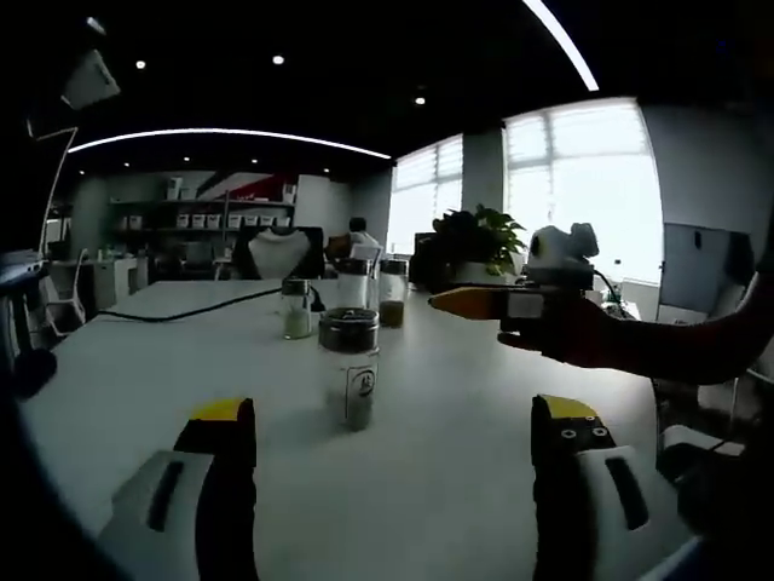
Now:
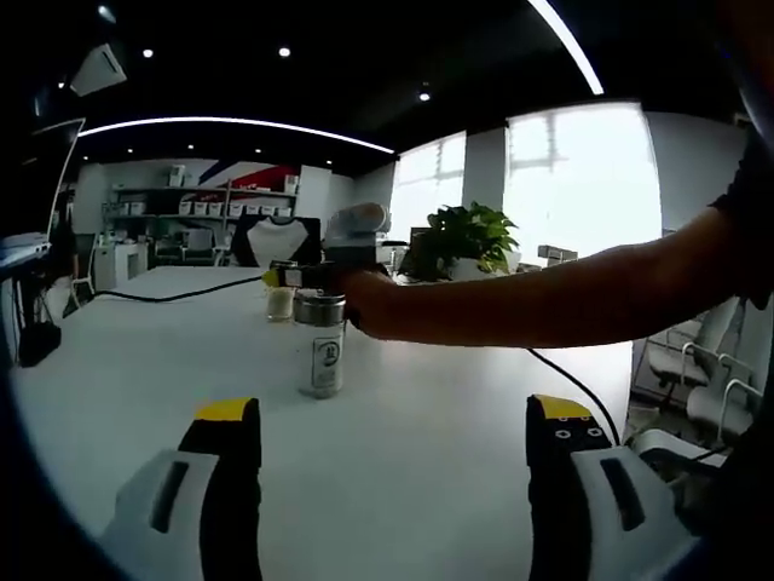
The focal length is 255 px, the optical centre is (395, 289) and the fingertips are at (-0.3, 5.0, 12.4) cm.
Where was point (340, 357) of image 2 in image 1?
[375, 386]
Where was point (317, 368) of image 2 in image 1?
[351, 399]
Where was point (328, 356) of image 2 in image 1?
[363, 386]
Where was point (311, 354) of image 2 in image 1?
[344, 384]
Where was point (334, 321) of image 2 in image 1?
[368, 347]
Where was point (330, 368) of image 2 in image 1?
[366, 398]
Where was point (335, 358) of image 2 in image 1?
[370, 388]
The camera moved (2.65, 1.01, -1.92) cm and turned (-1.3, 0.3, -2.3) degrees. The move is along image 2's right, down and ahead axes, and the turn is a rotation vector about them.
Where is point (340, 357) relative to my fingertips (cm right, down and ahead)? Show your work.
Match in image 1: (375, 386)
Lens distortion: small
Without the rotation = (375, 386) rotated by (1.3, -0.3, 2.3) degrees = (370, 379)
Disparity in x = 370 - 340 = 30 px
Pixels from centre = 370 - 395 = -25 px
Depth = (focal length × move right - pixels from centre × move ahead) / disparity = (255 × 2.65 - (-25) × (-1.92)) / 30 = (675.75 - 48) / 30 = 627.75 / 30 = 20.9 cm
Right of the camera ≈ -4.7 cm
Down from the camera ≈ 5.8 cm
From the fingertips = (right, down, depth) - fingertips = (-4.7, 5.8, 20.9) - (-0.3, 5.0, 12.4) = (-4.4, 0.8, 8.5) cm
Is that point where the fingertips would close? no
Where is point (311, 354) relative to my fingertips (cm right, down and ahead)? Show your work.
Match in image 1: (344, 384)
Lens distortion: too large to triangulate
Depth ≈ 18.5 cm
Right of the camera ≈ -6.5 cm
Down from the camera ≈ 5.0 cm
From the fingertips = (right, down, depth) - fingertips = (-6.5, 5.0, 18.5) - (-0.3, 5.0, 12.4) = (-6.2, 0.0, 6.1) cm
Is that point where the fingertips would close? no
